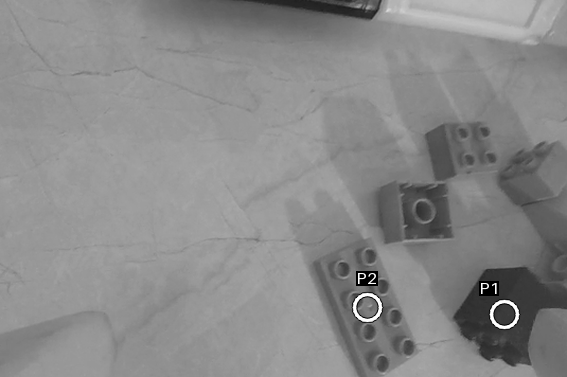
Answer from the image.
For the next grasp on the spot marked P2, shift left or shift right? right
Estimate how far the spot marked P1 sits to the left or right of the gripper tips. right: 93mm
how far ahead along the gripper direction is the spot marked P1 87mm
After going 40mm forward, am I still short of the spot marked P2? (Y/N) Y
